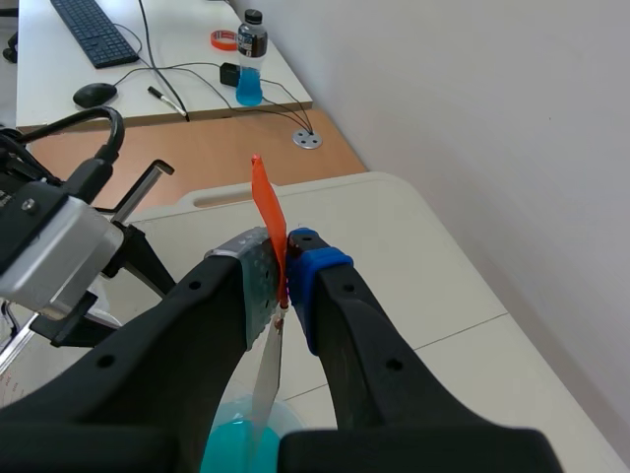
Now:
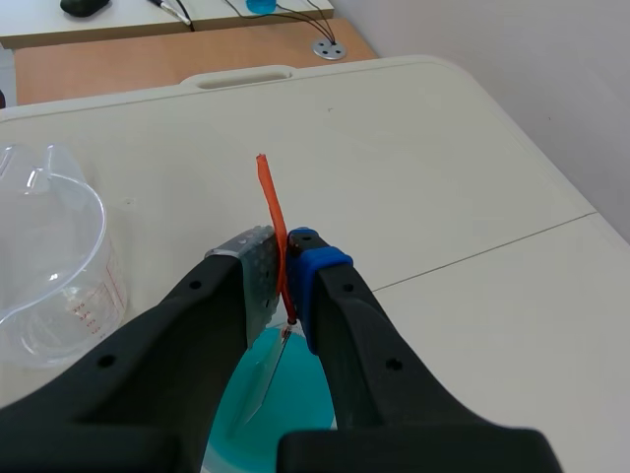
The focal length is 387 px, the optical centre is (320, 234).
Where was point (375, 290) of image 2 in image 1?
hidden
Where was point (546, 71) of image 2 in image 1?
[481, 182]
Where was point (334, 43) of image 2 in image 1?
[311, 134]
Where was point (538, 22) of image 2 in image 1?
[473, 144]
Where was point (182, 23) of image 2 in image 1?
[179, 114]
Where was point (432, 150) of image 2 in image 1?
[382, 259]
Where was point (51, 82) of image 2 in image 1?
[61, 169]
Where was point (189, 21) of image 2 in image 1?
[185, 112]
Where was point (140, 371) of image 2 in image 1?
on the gripper
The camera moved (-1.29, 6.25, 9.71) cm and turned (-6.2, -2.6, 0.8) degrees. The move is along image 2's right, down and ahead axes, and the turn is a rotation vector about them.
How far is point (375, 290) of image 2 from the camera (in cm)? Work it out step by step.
In image 1: hidden, so can't triangulate
Depth by eye ≈ 29.5 cm
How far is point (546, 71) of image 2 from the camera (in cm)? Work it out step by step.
In image 1: (481, 182)
Lens distortion: small
Without the rotation = (481, 182) rotated by (6.2, 2.6, -0.8) degrees = (505, 135)
Parallax in y = 135 - 71 = 64 px
Pixels from centre = 135 - 234 = -99 px
Depth = (focal length * move down - pixels from centre * move ahead) / parallax = (387 * 6.25 - (-99) * 9.71) / 64 = (2418.75 - (-961.29)) / 64 = 3380.04 / 64 = 52.8 cm
